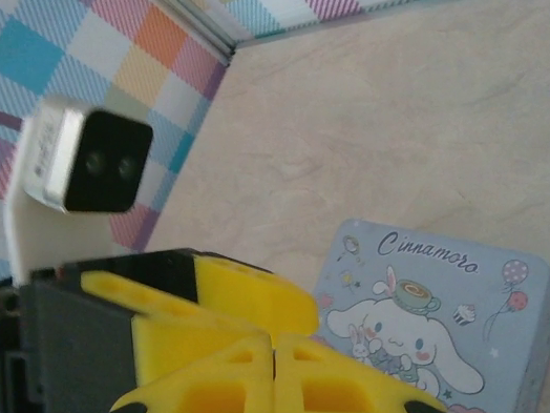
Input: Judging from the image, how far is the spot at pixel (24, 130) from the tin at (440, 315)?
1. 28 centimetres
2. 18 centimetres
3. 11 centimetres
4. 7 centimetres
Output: 1
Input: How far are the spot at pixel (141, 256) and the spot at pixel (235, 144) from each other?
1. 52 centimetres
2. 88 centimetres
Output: 1
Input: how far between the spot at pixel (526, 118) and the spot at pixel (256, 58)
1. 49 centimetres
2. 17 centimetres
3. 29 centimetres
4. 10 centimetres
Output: 1
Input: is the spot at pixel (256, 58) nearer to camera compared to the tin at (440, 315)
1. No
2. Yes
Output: 1
